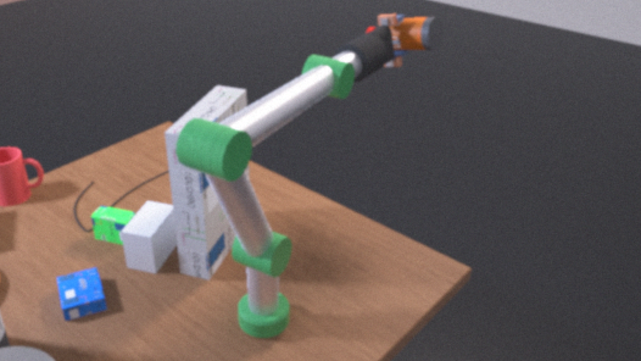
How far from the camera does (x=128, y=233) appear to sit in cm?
108.6

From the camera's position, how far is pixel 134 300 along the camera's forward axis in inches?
41.83

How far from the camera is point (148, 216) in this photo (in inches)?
44.41

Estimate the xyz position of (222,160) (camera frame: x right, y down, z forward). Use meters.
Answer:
(-0.115, -0.023, 0.719)

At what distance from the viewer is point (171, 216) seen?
1.15 meters

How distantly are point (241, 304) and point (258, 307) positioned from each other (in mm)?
41

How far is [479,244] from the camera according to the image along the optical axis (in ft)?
8.30

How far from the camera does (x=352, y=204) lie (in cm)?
274.2

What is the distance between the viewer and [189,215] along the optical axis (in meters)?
1.05

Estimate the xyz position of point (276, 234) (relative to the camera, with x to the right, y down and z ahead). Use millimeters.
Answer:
(-68, 82, 942)

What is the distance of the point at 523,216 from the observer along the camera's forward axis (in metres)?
2.70
